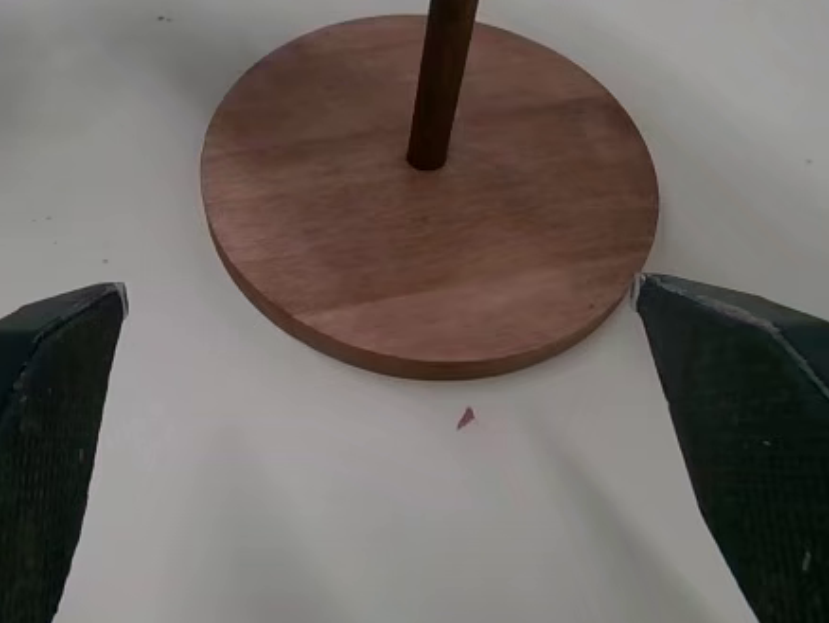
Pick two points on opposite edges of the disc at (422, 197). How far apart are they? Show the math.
Real span ≈ 13.9 cm
Edges: (203, 197), (657, 197)
Span in the image = 657 − 203 = 454 px
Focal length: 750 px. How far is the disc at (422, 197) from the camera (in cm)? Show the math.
Distance = focal length × real span / span in the image = 750 × 13.9 / 454 = 23.0 cm
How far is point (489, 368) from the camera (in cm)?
19.8
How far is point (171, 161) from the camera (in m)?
0.246
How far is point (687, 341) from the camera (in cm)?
8.7
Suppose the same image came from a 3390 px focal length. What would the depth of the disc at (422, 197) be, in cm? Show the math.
Distance = focal length × real span / span in the image = 3390 × 13.9 / 454 = 103.8 cm
